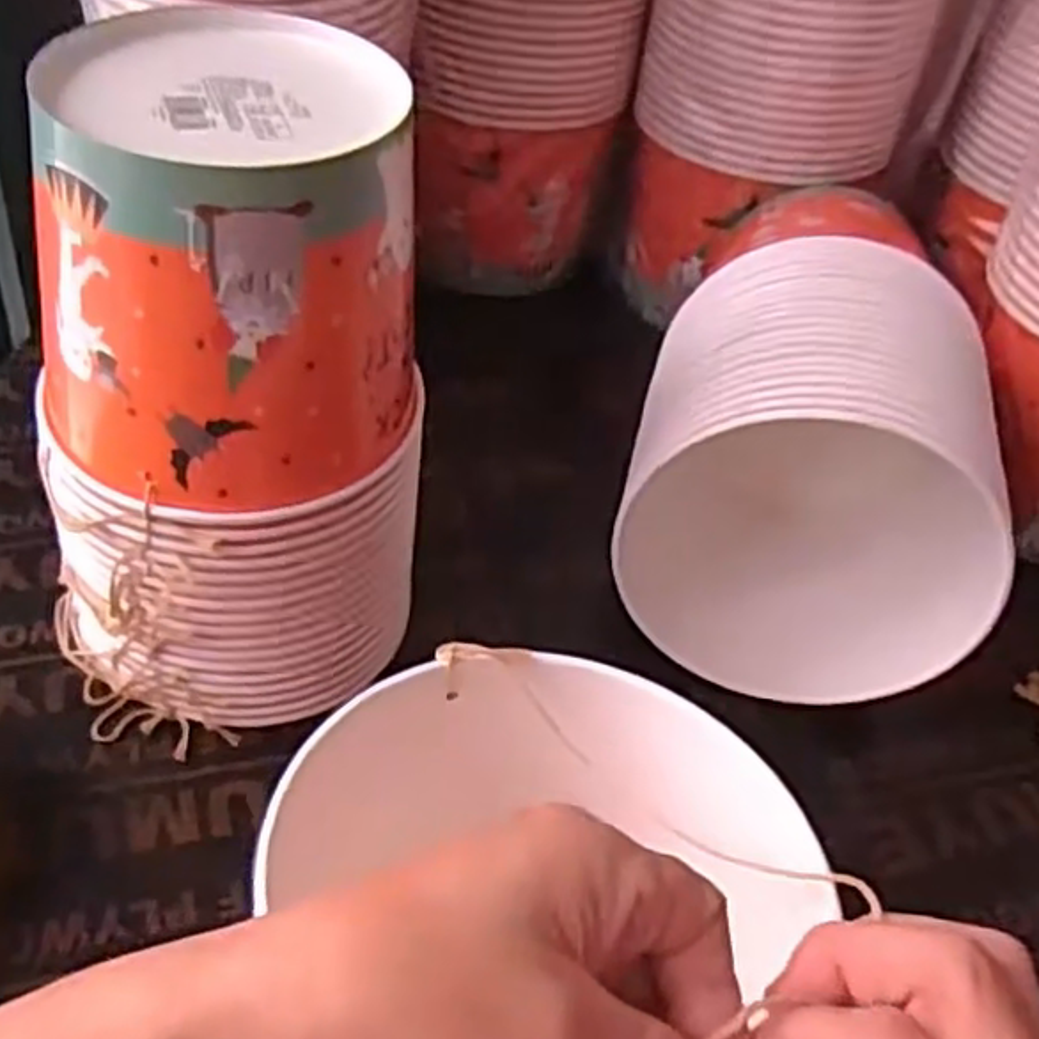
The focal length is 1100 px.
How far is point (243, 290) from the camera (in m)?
0.356
